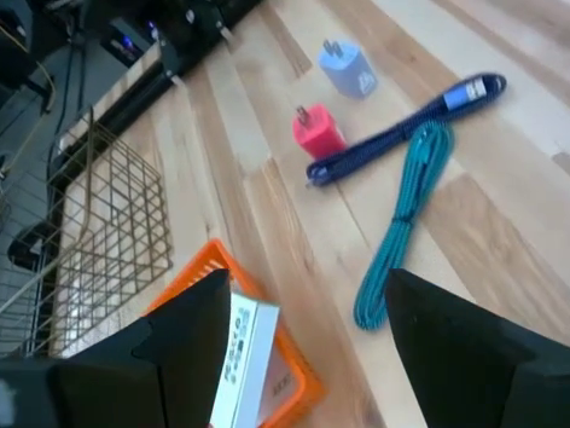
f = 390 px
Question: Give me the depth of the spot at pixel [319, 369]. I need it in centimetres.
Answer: 28.5

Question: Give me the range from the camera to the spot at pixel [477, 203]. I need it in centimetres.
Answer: 27.2

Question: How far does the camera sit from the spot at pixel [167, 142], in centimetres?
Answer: 56.5

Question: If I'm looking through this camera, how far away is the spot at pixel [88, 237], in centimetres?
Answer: 57.8

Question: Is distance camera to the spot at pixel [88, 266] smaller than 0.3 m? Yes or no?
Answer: No

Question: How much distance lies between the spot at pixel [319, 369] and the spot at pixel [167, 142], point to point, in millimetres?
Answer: 406

